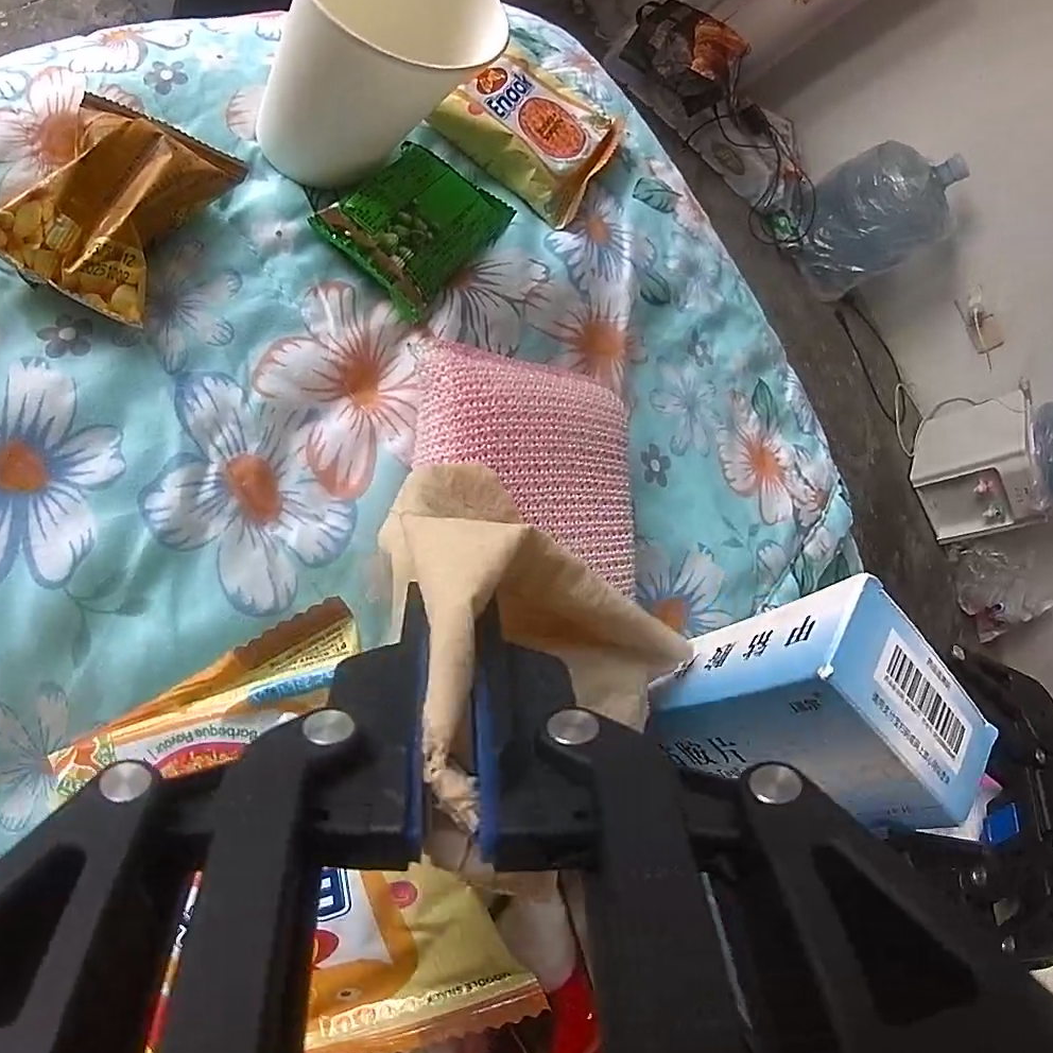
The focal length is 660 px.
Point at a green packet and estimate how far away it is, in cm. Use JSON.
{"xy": [413, 225], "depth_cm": 22.8}
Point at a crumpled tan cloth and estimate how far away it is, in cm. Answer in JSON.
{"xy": [556, 607], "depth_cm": 12.6}
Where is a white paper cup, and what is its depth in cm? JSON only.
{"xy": [386, 76], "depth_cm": 16.8}
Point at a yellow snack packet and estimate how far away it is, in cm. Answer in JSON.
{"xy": [535, 135], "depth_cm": 27.4}
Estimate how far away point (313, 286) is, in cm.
22.0
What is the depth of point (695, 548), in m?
0.267
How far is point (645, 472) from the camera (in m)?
0.268
